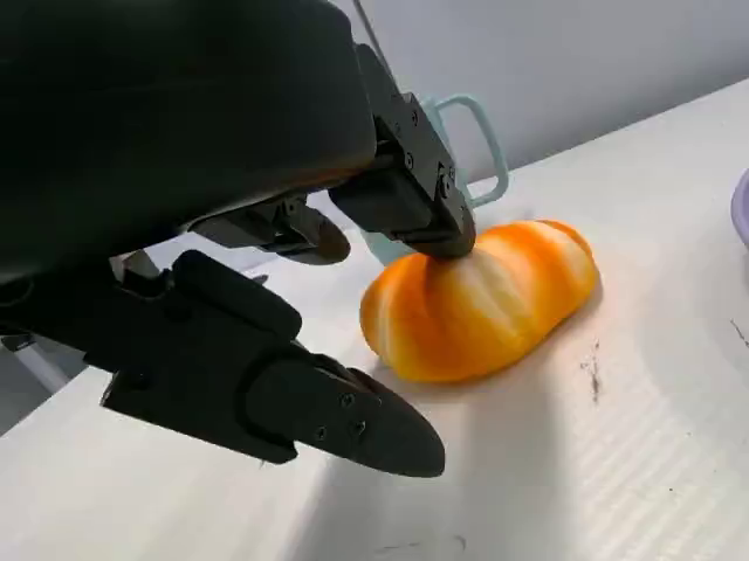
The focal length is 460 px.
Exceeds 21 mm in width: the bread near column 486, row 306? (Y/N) Y.
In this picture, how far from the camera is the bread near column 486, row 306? Approximately 16.9 cm.
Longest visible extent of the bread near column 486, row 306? Approximately 10.0 cm.
